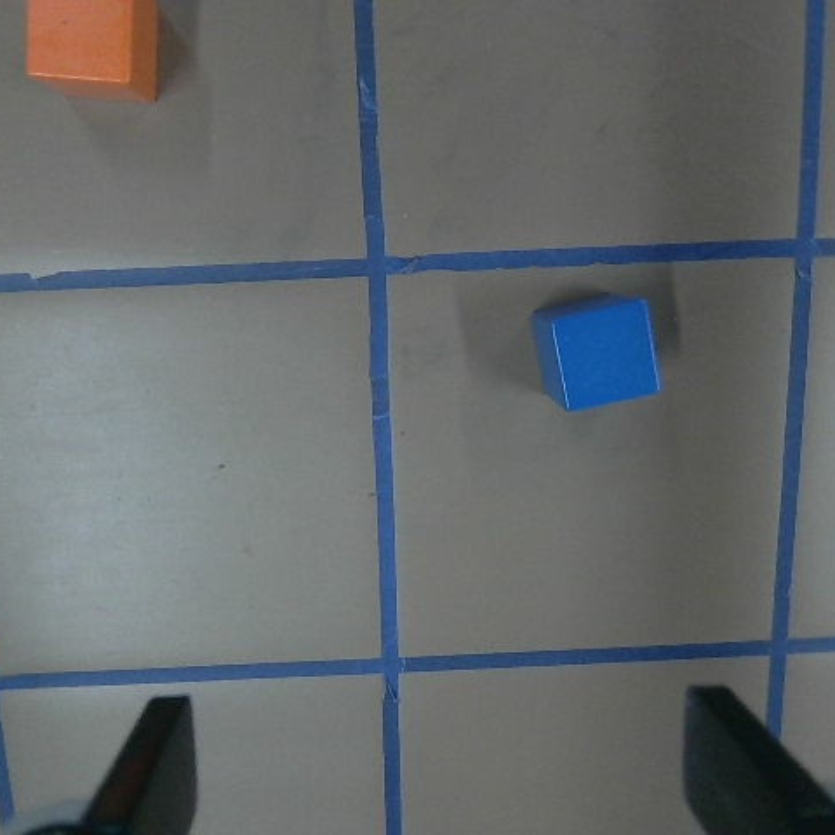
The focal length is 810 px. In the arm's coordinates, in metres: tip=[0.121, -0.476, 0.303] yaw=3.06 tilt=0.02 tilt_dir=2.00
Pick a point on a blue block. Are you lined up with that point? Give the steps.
Blue block: pixel (597, 355)
Going straight down, the gripper lands at: (390, 448)
Offset right in the picture ~ 0.104 m
Offset up in the picture ~ 0.054 m
Picture right, in the arm's axes = (cos(yaw), sin(yaw)) = (cos(3.06), sin(3.06)) = (-0.997, 0.082)
Picture up, in the arm's axes = (-sin(yaw), cos(yaw)) = (-0.082, -0.997)
Move = offset right * picture right + offset up * picture up = 0.104 * (-0.997, 0.082) + 0.054 * (-0.082, -0.997) = (-0.108, -0.045) m
Target = tip + move = (0.121, -0.476) + (-0.108, -0.045) = (0.013, -0.521) m
Distance to move = sqrt((-0.108)**2 + (-0.045)**2) = 0.117 m
Lined up (within 0.02 m)? 0.117 >= 0.02, so no
